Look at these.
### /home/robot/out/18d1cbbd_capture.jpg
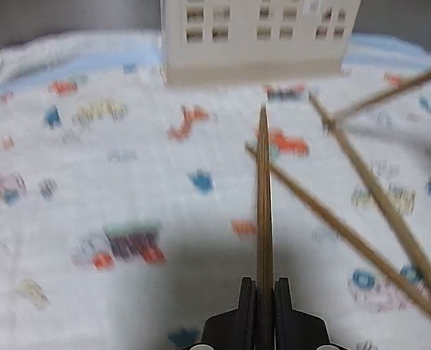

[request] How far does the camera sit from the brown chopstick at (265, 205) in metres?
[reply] 0.195 metres
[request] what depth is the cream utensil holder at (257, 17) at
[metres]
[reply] 0.265 metres
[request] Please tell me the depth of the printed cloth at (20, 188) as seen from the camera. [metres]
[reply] 0.211 metres
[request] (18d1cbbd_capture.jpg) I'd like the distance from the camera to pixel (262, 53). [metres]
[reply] 0.292 metres
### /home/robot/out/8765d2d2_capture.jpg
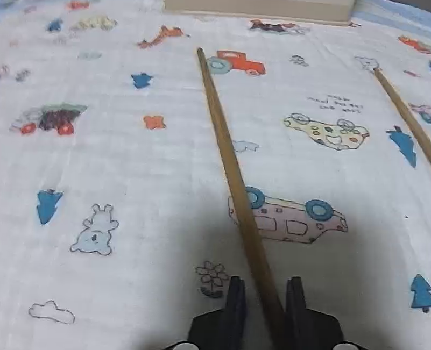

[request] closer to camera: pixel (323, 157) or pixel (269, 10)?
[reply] pixel (323, 157)
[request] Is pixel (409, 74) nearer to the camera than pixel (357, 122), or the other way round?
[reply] pixel (357, 122)
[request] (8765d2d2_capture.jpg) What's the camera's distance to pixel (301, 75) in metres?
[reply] 0.226 metres
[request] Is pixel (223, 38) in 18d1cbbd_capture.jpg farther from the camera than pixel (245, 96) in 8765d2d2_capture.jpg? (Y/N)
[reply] Y
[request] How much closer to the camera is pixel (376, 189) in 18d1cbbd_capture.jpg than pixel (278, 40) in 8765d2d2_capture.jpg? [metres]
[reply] 0.049 metres
